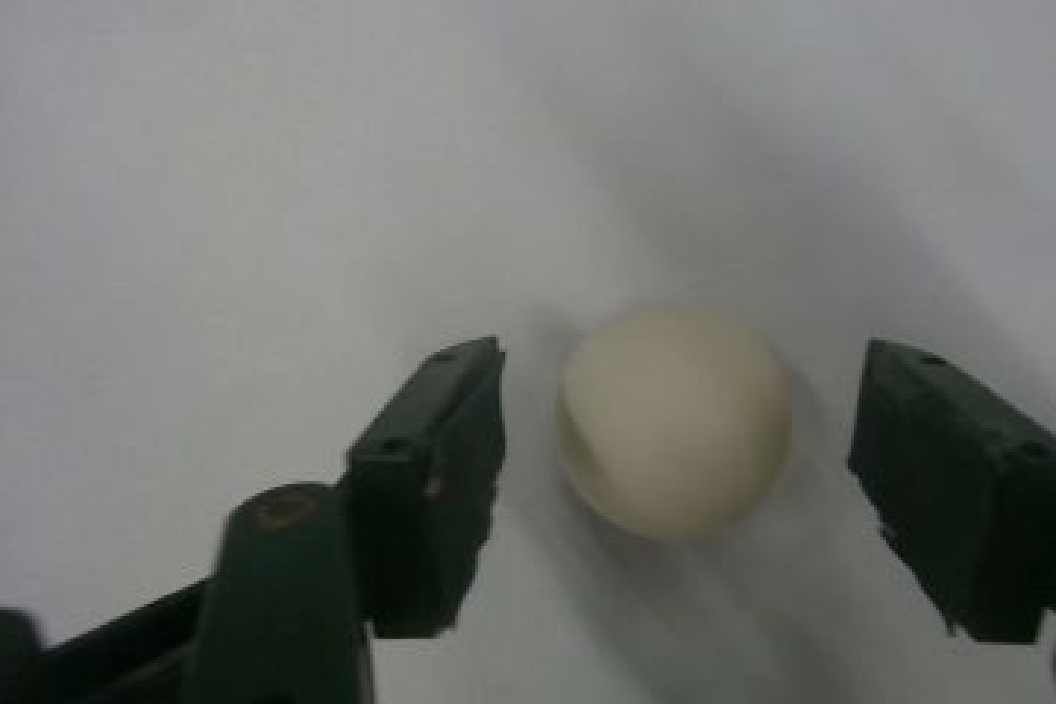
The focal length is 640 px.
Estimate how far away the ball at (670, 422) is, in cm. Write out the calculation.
Actual size ≈ 3.6 cm
Endpoints: (558, 422), (790, 422)
Apparent size = 790 − 558 = 232 px
Depth = focal length × actual size / apparent size = 640 × 3.6 / 232 = 9.9 cm
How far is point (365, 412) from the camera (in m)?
0.130
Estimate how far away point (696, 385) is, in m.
0.094
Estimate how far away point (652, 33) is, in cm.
14.1
